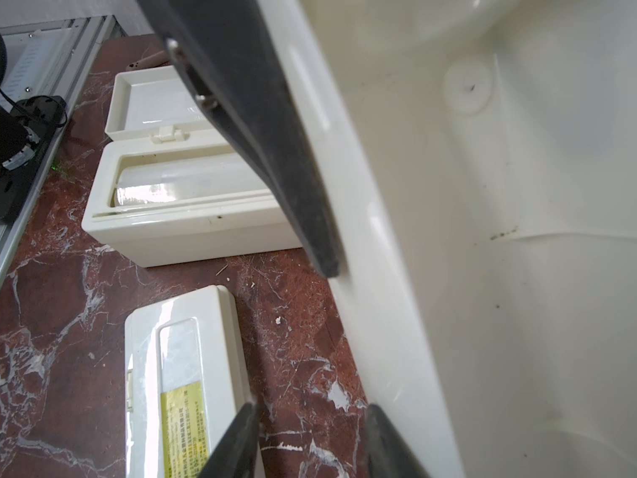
Find: distance between gripper tips and the plastic wrap roll @ (185, 180). Answer: Distance is 211 millimetres.
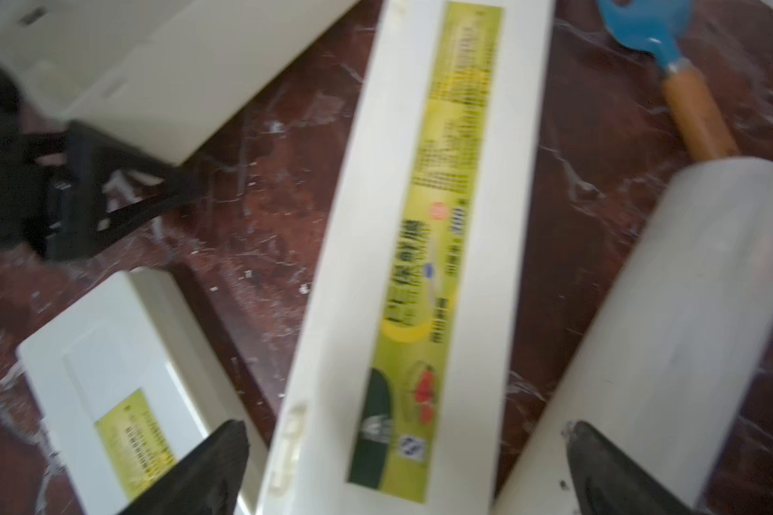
Find: distance between gripper tips and the diagonal dispenser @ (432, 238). Answer: Distance is 72 millimetres.
